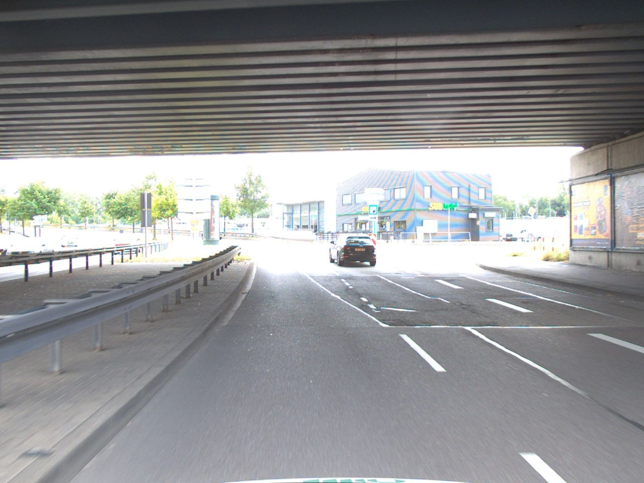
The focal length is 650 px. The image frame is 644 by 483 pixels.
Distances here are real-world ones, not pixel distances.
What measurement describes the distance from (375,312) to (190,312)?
3.90m

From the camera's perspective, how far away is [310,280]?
22.1 meters

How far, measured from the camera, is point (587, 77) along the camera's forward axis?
1643 cm

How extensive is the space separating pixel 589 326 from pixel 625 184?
14579 mm

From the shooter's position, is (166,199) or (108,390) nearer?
(108,390)

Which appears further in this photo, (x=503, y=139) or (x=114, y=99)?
(x=503, y=139)

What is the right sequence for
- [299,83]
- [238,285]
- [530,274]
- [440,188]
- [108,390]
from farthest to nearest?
[440,188], [530,274], [238,285], [299,83], [108,390]

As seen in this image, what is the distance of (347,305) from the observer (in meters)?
14.7

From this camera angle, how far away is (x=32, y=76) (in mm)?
15811

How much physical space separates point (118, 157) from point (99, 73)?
1579 centimetres

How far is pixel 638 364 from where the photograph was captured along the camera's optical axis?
8061 millimetres

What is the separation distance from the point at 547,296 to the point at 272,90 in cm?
884

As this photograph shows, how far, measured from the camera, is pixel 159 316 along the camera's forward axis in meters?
11.3

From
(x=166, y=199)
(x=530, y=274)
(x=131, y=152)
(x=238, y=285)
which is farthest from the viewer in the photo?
(x=166, y=199)

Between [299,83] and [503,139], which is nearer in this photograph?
[299,83]

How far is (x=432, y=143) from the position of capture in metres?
27.5

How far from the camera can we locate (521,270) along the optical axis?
2522cm

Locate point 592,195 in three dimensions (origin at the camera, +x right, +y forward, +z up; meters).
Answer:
(11.10, 26.72, 1.80)

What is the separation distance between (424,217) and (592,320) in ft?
188

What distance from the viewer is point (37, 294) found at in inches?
585

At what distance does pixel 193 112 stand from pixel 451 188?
5355 cm

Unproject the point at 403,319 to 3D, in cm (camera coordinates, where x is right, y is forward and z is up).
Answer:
(154, 1239, -142)

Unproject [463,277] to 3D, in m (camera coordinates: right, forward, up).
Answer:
(5.05, 23.24, -1.24)
